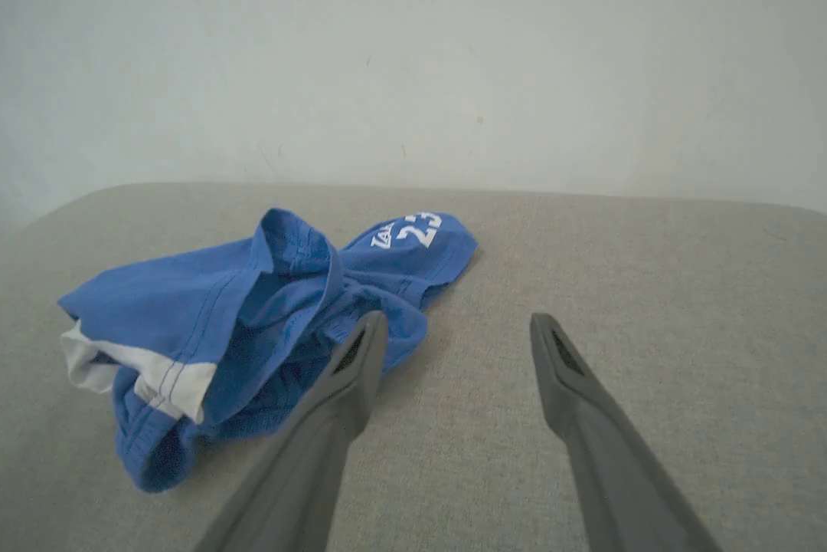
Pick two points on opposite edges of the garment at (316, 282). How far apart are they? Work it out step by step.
Real span ≈ 24.9 cm
Edges: (111, 393), (445, 214)
Apparent span = √((445 − 111)² + (393 − 214)²) = 379 px
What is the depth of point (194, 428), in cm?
19.1
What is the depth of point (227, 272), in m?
0.22
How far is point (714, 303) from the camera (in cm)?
27.7
